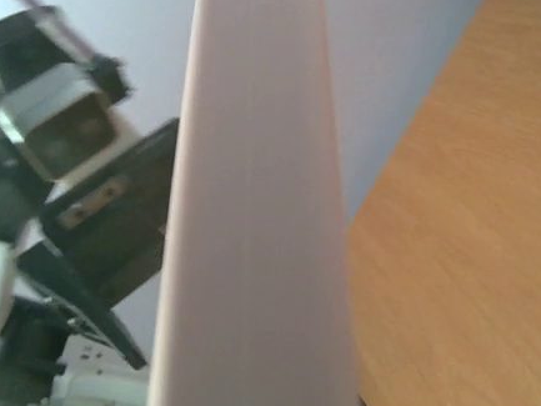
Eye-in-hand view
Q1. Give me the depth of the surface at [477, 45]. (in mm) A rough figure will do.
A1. About 667 mm

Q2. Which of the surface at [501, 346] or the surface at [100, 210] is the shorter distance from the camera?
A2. The surface at [100, 210]

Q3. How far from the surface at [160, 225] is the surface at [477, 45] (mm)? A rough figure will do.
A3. About 566 mm

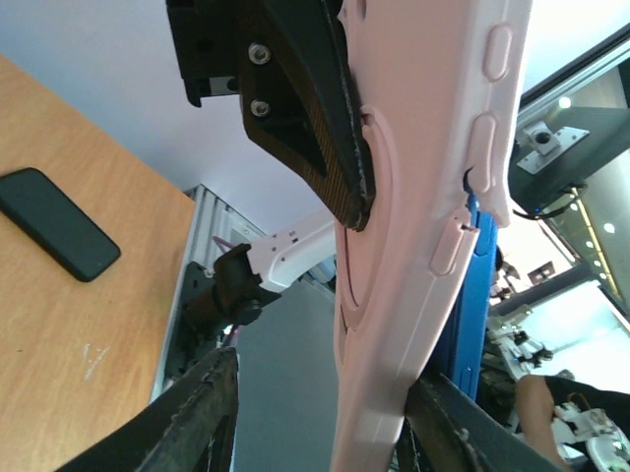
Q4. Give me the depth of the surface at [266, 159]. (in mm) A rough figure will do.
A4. About 758 mm

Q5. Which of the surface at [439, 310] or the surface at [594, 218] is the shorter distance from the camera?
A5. The surface at [439, 310]

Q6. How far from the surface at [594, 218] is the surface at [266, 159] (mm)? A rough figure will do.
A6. About 3760 mm

